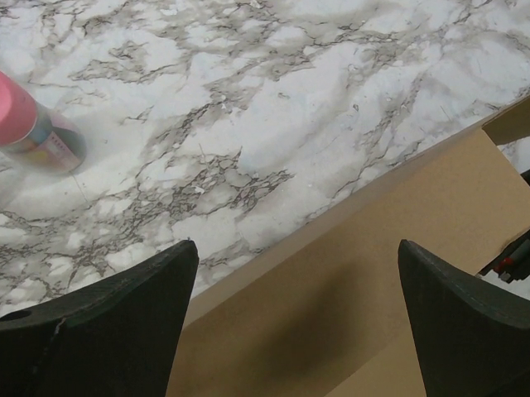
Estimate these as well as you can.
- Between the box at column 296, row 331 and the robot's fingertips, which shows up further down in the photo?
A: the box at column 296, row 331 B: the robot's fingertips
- A
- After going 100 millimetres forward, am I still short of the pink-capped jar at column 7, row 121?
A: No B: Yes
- A
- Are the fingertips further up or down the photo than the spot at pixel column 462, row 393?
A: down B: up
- B
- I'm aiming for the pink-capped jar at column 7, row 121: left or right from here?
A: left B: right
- A
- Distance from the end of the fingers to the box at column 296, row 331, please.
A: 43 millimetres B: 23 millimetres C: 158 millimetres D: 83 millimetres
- A
